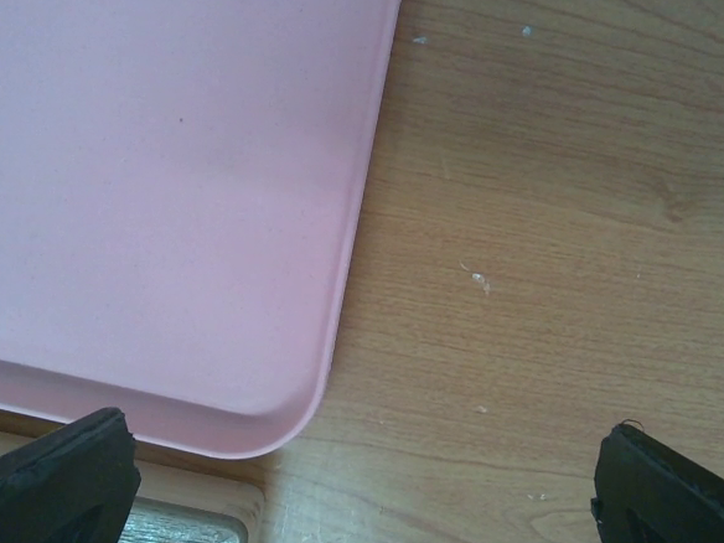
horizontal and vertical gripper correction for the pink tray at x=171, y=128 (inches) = left: 2.8 and up: 1.7
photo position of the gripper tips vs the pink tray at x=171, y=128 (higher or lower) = lower
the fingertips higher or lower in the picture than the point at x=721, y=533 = higher
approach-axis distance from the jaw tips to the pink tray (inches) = 4.1
